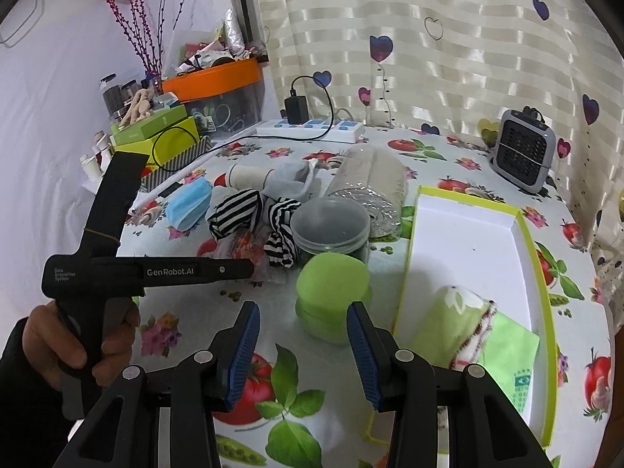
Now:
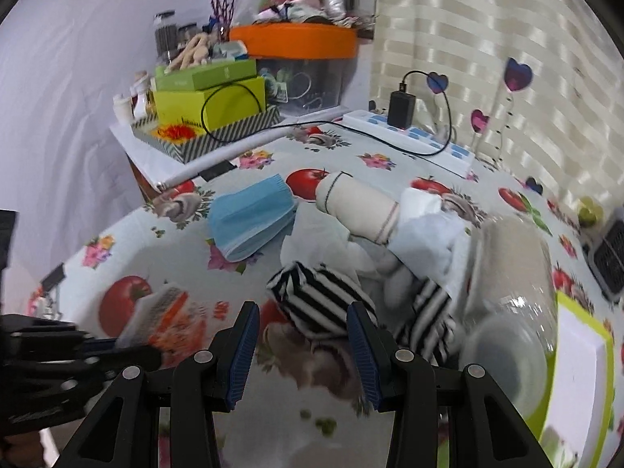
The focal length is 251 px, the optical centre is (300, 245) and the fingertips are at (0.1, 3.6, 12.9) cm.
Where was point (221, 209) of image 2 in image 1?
[171, 205]
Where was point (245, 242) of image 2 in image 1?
[186, 216]
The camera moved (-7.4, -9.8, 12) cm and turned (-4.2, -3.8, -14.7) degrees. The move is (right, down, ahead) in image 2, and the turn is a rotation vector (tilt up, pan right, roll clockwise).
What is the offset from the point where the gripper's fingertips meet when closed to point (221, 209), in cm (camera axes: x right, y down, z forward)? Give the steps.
In image 1: (171, 205)
Lens distortion: too large to triangulate
Estimated depth ≈ 22.5 cm
Right of the camera ≈ -7.5 cm
Down from the camera ≈ -3.4 cm
Offset = (right, down, depth) - fingertips = (-7.5, -3.4, 22.5) - (0.1, 3.6, 12.9) = (-7.6, -7.0, 9.6) cm
Between the fingers? no
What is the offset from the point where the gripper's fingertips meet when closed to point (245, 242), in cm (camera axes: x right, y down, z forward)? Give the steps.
In image 1: (186, 216)
Lens distortion: too large to triangulate
Estimated depth ≈ 21.1 cm
Right of the camera = (x - centre x) * depth / focal length = (245 - 300) * 21.1 / 251 = -4.6 cm
Down from the camera = (y - centre y) * depth / focal length = (242 - 245) * 21.1 / 251 = -0.3 cm
Offset = (right, down, depth) - fingertips = (-4.6, -0.3, 21.1) - (0.1, 3.6, 12.9) = (-4.7, -3.9, 8.2) cm
Between the fingers? no
